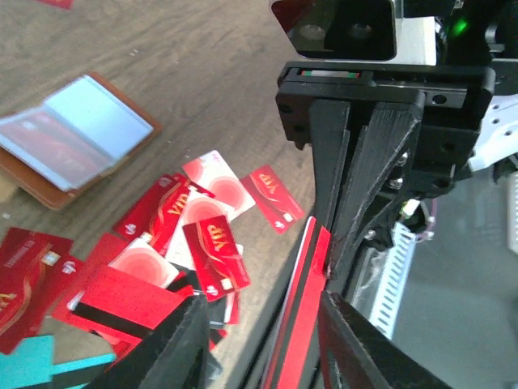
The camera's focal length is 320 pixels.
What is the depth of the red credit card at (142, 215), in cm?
34.9
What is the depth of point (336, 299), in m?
0.09
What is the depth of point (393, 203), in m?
0.17
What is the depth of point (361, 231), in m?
0.15
